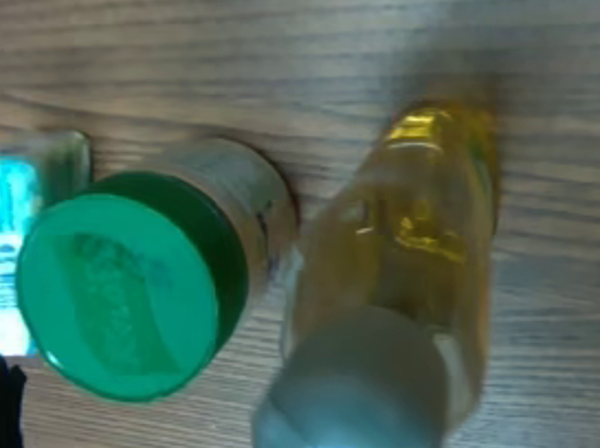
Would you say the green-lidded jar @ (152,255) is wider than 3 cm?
yes

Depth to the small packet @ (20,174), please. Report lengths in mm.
about 247 mm

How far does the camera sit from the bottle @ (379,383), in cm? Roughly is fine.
about 11 cm

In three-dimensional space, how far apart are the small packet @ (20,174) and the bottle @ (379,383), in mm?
about 182 mm

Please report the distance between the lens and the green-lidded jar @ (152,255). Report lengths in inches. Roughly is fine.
about 8 in

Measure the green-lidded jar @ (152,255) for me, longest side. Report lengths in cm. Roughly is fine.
about 9 cm

